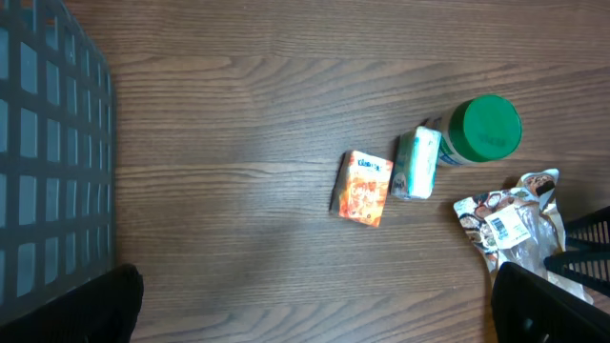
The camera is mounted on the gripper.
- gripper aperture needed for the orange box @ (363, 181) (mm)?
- 55mm.
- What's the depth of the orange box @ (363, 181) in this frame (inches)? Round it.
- 13in.
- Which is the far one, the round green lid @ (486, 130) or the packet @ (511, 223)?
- The packet.
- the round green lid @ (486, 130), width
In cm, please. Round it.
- 7cm.
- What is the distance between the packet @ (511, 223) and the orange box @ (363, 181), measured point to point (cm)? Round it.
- 18cm.
